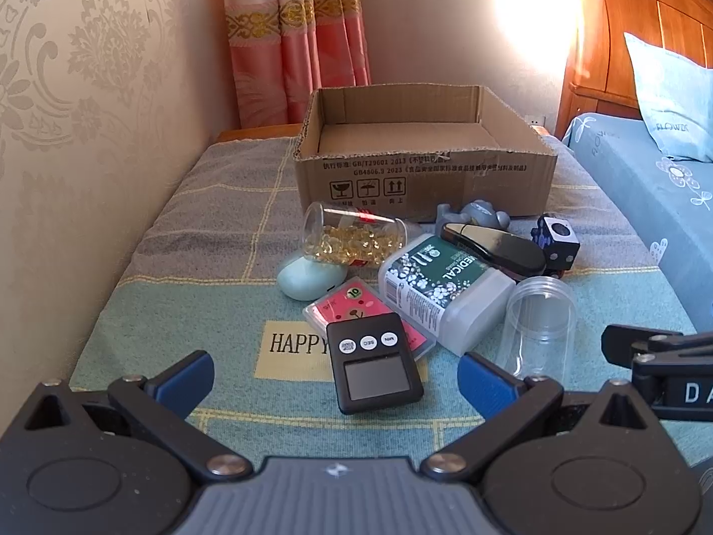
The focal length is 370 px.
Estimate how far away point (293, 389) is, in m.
0.241
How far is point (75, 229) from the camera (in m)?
0.285
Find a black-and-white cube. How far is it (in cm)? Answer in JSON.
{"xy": [554, 233], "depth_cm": 26.2}
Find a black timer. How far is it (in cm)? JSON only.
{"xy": [375, 371], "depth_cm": 22.5}
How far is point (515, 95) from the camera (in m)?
1.096
